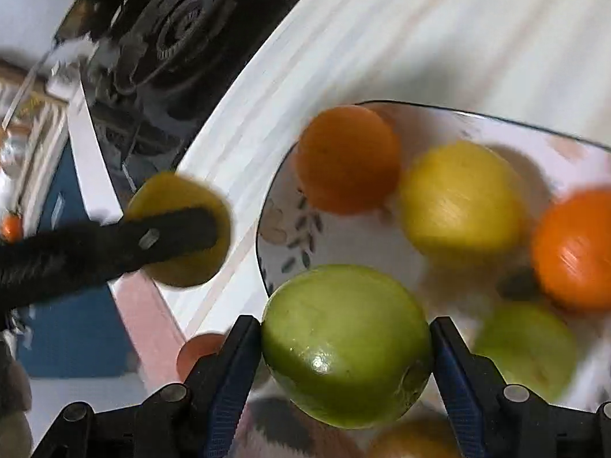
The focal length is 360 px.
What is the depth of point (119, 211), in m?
0.399
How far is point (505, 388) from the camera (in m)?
0.072
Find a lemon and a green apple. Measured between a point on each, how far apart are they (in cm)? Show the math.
Lemon: at (462, 210), depth ≈ 14.4 cm
Green apple: at (347, 345), depth ≈ 9.3 cm
Difference in the image plane ≈ 6.3 cm
Depth difference = 14.4 - 9.3 = 5.1 cm
Straight-line distance = sqrt(difference in the image plane^2 + depth difference^2) = sqrt(6.3^2 + 5.1^2) = 8.1 cm
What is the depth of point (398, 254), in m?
0.213
